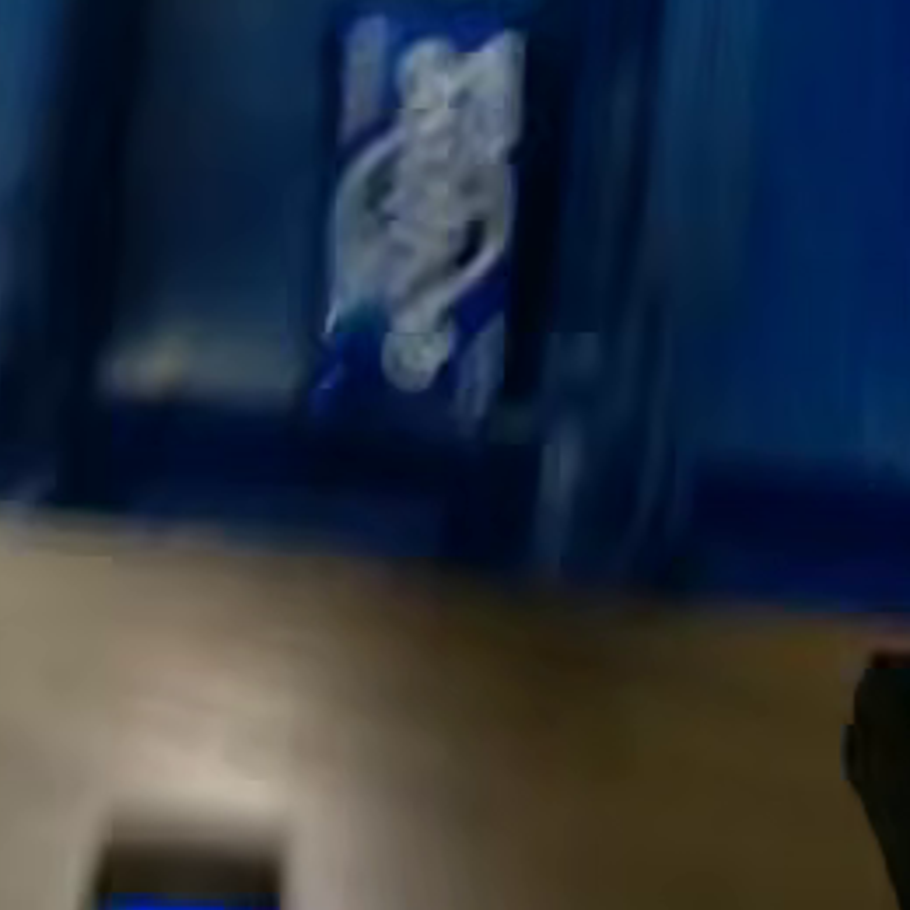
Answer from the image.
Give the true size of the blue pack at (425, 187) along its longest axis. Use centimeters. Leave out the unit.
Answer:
7.5
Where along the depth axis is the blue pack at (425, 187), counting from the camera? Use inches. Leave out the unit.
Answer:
8.4
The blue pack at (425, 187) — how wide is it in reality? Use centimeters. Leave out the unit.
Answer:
3.5
